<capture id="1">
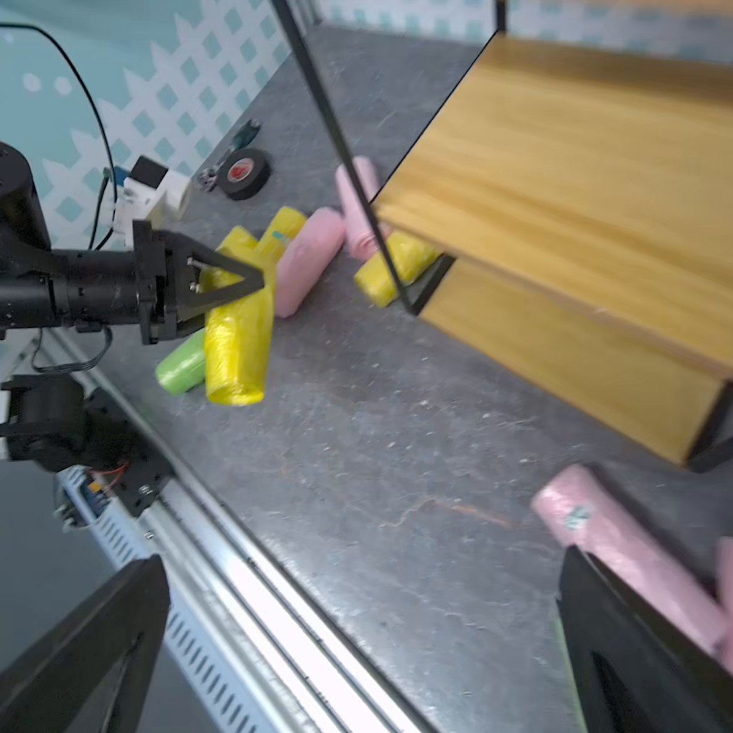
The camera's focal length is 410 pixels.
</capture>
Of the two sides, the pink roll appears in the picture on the right.
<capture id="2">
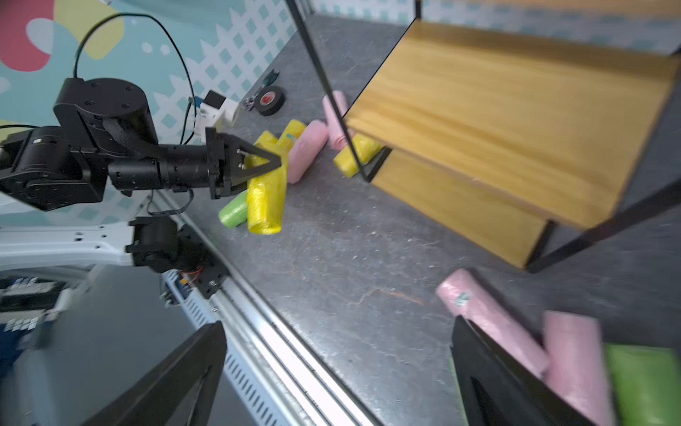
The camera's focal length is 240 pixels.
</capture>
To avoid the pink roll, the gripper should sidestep left.
